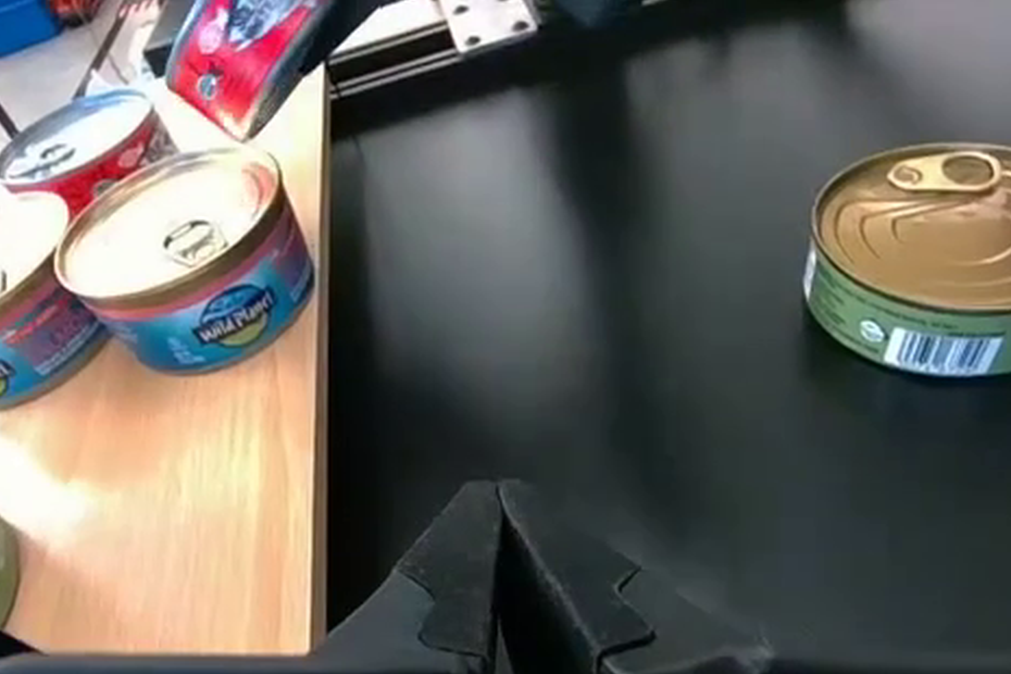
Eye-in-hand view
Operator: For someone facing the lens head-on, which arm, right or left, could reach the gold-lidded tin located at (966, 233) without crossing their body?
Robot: left
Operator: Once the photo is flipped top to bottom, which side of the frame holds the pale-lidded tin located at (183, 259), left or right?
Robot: left
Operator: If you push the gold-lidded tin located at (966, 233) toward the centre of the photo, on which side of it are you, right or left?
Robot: right
